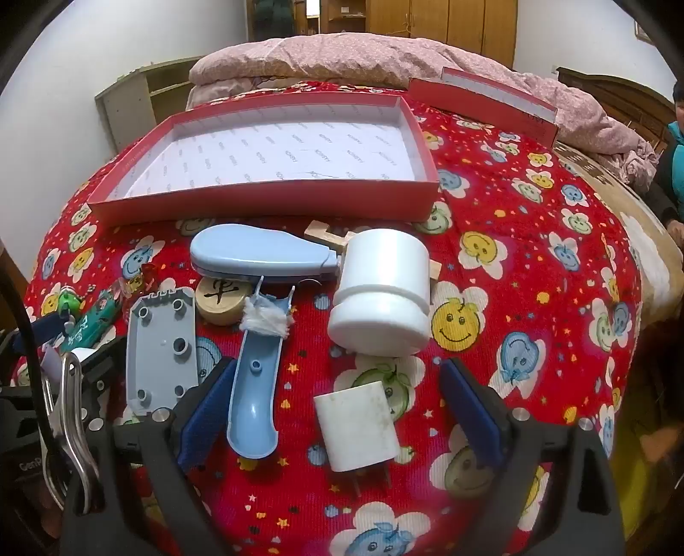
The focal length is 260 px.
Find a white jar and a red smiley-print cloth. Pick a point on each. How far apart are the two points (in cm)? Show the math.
White jar: at (381, 302), depth ≈ 9.1 cm
Red smiley-print cloth: at (538, 292), depth ≈ 12.8 cm
Difference across the image ≈ 10.5 cm
Depth difference = 12.8 − 9.1 = 3.7 cm
Distance = √(difference across the image² + depth difference²) = √(10.5² + 3.7²) = 11.1 cm
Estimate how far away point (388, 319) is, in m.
0.089
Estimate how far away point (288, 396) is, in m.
0.105
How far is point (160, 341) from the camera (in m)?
0.111
